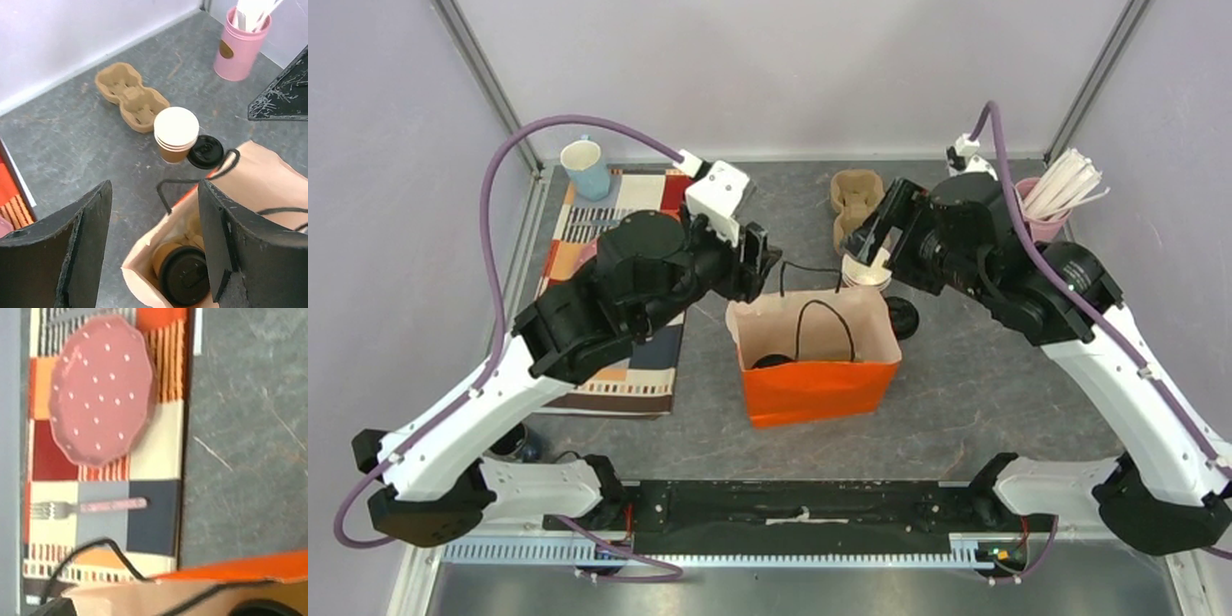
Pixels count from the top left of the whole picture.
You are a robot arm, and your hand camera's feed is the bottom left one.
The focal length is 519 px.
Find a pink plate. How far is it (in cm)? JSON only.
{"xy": [105, 389], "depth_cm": 67.5}
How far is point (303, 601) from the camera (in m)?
0.412
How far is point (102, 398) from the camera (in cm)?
67.8
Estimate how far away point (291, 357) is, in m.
0.528
